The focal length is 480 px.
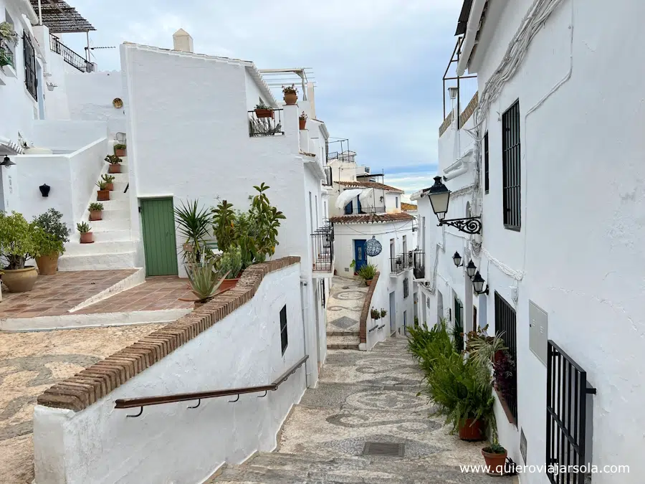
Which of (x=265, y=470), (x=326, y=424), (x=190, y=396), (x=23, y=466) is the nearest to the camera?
(x=23, y=466)

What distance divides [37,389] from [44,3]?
2118 cm

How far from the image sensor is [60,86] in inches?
707

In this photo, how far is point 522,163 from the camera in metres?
4.98

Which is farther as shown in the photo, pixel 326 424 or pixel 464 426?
pixel 326 424

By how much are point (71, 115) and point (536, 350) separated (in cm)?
1864

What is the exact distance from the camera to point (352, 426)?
8.60m

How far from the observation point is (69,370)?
17.4 ft

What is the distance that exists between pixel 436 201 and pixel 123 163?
30.8 ft

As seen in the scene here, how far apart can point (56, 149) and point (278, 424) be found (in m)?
9.94

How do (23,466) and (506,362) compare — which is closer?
(23,466)

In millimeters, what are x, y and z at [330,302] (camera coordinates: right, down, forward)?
(357, 2642, 20734)

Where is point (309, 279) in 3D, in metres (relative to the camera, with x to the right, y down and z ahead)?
(-0.31, 0.87, 11.15)

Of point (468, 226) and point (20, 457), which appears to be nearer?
point (20, 457)

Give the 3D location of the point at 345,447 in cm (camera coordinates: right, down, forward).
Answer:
(37, 327, 762)

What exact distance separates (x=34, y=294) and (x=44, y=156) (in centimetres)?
432

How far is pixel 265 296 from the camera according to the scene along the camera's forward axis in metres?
7.96

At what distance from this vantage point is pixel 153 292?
8.92 meters

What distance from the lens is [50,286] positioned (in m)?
8.84

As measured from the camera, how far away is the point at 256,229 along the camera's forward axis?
10.1 metres

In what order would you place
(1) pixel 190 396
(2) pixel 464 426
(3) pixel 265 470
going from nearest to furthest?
1. (1) pixel 190 396
2. (3) pixel 265 470
3. (2) pixel 464 426

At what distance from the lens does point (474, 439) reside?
24.5ft

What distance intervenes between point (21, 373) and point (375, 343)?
15.5 meters
